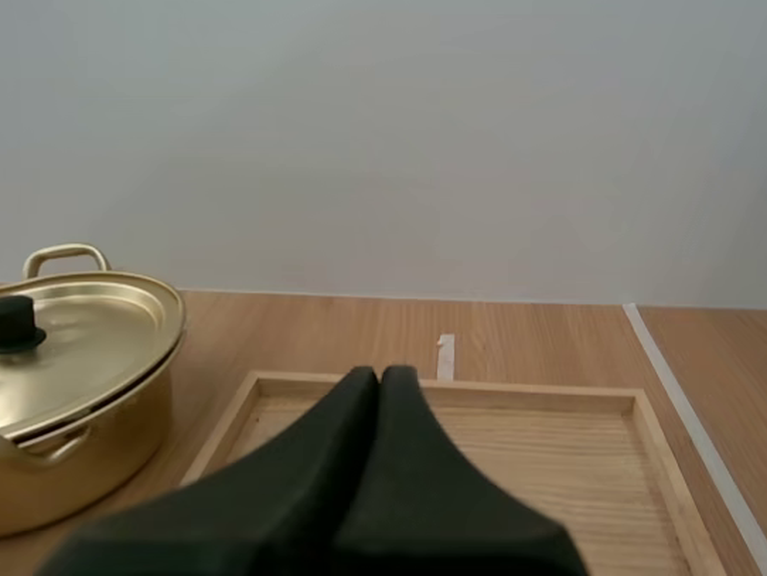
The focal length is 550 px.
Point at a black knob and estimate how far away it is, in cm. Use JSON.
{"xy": [13, 331], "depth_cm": 28.9}
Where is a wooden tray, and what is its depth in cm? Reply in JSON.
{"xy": [583, 454], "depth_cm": 32.0}
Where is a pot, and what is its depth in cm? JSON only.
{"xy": [77, 367], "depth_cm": 28.5}
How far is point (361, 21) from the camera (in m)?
0.411
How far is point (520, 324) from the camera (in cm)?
46.9
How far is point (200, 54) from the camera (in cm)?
42.5
